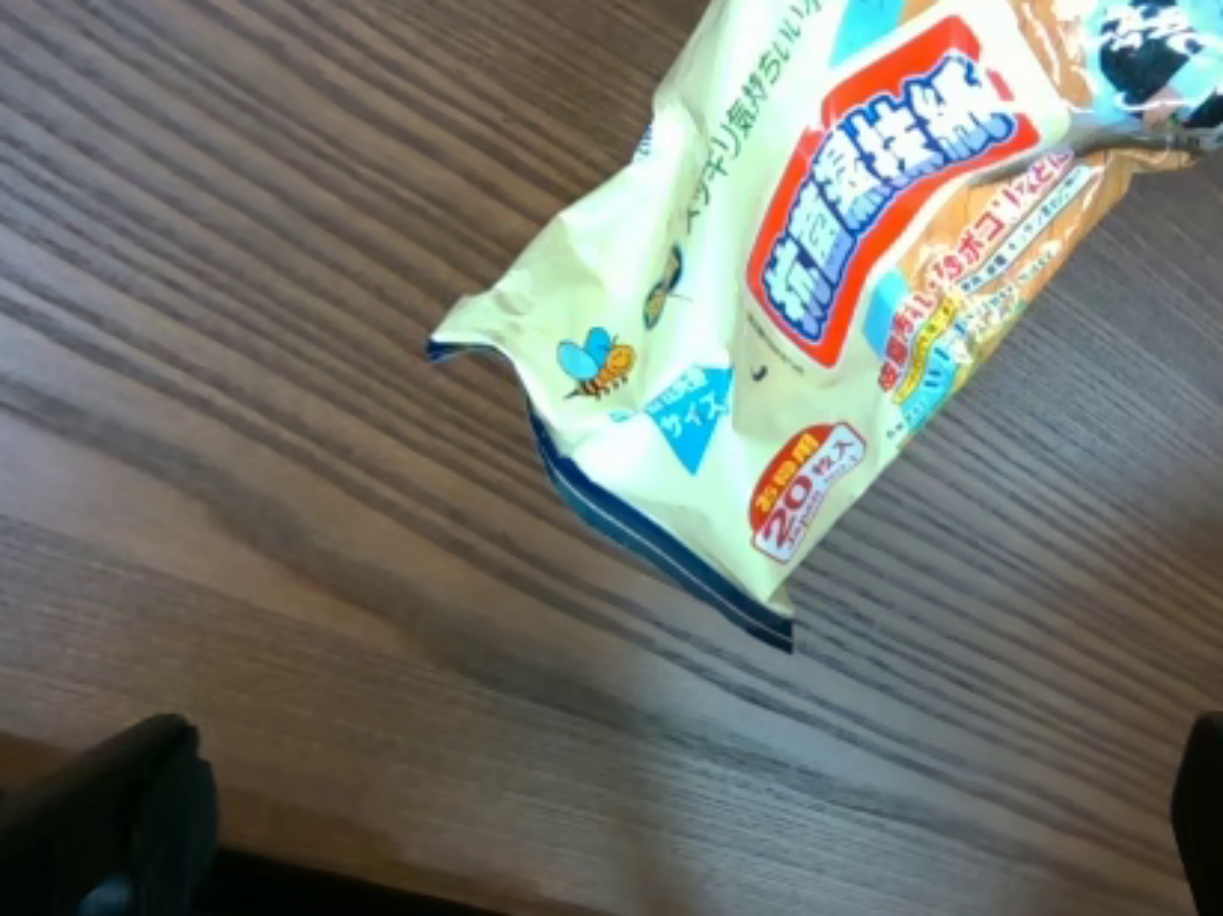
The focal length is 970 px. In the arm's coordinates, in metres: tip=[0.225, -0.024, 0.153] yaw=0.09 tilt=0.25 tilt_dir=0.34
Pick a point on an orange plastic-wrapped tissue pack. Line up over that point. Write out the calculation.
Orange plastic-wrapped tissue pack: pixel (974, 49)
Where the gripper would land: (552, 362)
Offset right in the image ≈ 0.093 m
Offset up in the image ≈ 0.064 m
Image right, in the arm's axes = (cos(yaw), sin(yaw)) = (cos(0.09), sin(0.09)) = (0.996, 0.090)
Image up, in the arm's axes = (-sin(yaw), cos(yaw)) = (-0.090, 0.996)
Move = offset right × image right + offset up × image up = 0.093 × (0.996, 0.090) + 0.064 × (-0.090, 0.996) = (0.087, 0.072) m
Goal = tip + move = (0.225, -0.024) + (0.087, 0.072) = (0.312, 0.048) m
Distance to move = √(0.087² + 0.072²) = 0.113 m
Lined up before moving (within 0.02 m)? 0.113 ≥ 0.02, so no
